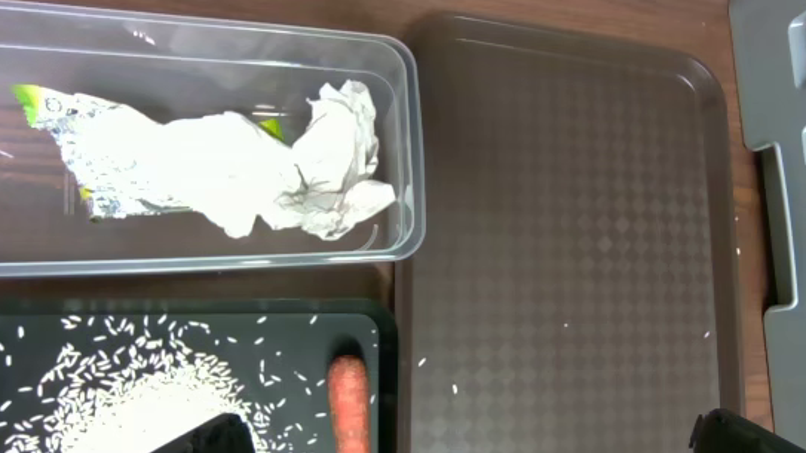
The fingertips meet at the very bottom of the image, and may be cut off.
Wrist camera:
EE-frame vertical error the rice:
16 centimeters down.
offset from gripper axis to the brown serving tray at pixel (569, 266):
8 centimeters to the right and 11 centimeters down.
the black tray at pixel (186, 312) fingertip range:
29 centimeters.
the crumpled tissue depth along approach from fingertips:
25 centimeters.
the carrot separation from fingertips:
25 centimeters.
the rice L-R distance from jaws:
23 centimeters to the left.
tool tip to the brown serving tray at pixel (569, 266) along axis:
29 centimeters.
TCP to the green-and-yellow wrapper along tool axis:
21 centimeters.
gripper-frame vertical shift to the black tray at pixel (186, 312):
10 centimeters down.
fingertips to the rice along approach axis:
15 centimeters.
